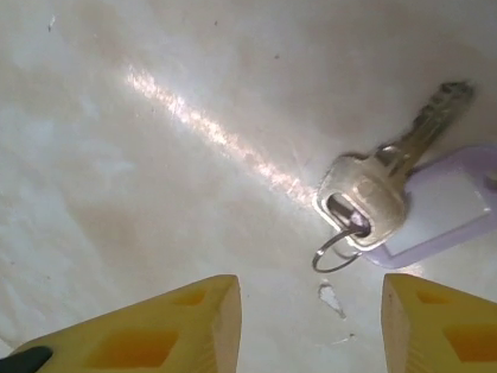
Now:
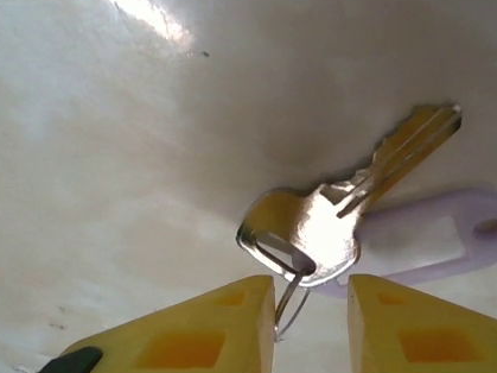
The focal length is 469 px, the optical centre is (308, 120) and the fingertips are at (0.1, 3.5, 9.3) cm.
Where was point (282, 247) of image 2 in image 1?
[346, 208]
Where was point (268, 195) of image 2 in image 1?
[339, 160]
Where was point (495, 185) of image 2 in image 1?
[495, 141]
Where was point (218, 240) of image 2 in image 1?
[296, 209]
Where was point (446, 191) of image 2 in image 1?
[459, 149]
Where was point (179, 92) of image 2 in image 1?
[261, 87]
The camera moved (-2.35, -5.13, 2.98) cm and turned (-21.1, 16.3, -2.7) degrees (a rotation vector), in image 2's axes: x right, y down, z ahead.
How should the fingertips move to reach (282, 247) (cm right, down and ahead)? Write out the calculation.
Match in image 1: (346, 208)
Lens distortion: small
With the camera's turn undone = (346, 208) rotated by (21.1, -16.3, 2.7) degrees = (210, 31)
Parallax in y = 31 − 247 = -216 px
Pixels from centre = 31 − 120 = -89 px
Depth = (focal length × move down − pixels from centre × move ahead) ÷ parallax = (469 × (-5.13) − (-89) × 2.98) ÷ (-216) = (-2405.97 − (-265.22)) ÷ (-216) = -2140.75 ÷ (-216) = 9.9 cm
Right of the camera = (x − centre x) × depth ÷ focal length = (282 − 308) × 9.9 ÷ 469 = -0.5 cm
Down from the camera = (y − centre y) × depth ÷ focal length = (247 − 120) × 9.9 ÷ 469 = 2.7 cm
Offset = (right, down, depth) − fingertips = (-0.5, 2.7, 9.9) − (0.1, 3.5, 9.3) = (-0.6, -0.8, 0.6) cm
Would closing now pinch that exact spot? maybe
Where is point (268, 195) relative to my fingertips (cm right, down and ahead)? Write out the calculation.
Match in image 1: (339, 160)
Lens distortion: small
With the camera's turn undone = (339, 160) rotated by (21.1, -16.3, 2.7) degrees = (203, -21)
Parallax in y = -21 − 195 = -216 px
Pixels from centre = -21 − 120 = -141 px
Depth = (focal length × move down − pixels from centre × move ahead) ÷ parallax = (469 × (-5.13) − (-141) × 2.98) ÷ (-216) = (-2405.97 − (-420.18)) ÷ (-216) = -1985.79 ÷ (-216) = 9.2 cm
Right of the camera = (x − centre x) × depth ÷ focal length = (268 − 308) × 9.2 ÷ 469 = -0.8 cm
Down from the camera = (y − centre y) × depth ÷ focal length = (195 − 120) × 9.2 ÷ 469 = 1.5 cm
Offset = (right, down, depth) − fingertips = (-0.8, 1.5, 9.2) − (0.1, 3.5, 9.3) = (-0.9, -2.0, -0.1) cm
Would closing now pinch that exact spot? no
